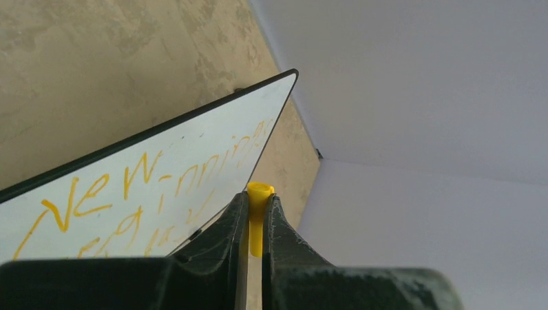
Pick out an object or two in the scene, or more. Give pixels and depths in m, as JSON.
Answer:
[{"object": "yellow cap", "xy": [258, 206], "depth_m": 0.133}]

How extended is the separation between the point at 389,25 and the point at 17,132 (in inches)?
23.91

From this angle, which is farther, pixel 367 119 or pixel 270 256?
pixel 367 119

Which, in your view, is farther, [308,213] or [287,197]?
[308,213]

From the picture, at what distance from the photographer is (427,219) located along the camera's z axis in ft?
2.777

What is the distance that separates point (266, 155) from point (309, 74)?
236 millimetres

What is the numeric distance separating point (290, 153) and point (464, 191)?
20.28 inches

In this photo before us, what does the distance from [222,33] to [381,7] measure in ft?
0.999

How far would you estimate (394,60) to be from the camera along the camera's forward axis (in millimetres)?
633

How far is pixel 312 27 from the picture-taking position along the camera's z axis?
2.104 feet

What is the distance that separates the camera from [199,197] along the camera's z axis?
16.62 inches

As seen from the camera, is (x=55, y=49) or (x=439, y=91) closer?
(x=55, y=49)

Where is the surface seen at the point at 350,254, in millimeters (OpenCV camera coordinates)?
(226, 292, 868)

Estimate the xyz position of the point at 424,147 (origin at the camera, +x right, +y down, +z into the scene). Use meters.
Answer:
(0.423, -0.022, 0.828)

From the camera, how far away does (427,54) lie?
593 mm

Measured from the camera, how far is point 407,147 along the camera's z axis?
0.855m

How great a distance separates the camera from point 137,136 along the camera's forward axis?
0.754ft

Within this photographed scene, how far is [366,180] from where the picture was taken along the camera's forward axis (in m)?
0.988
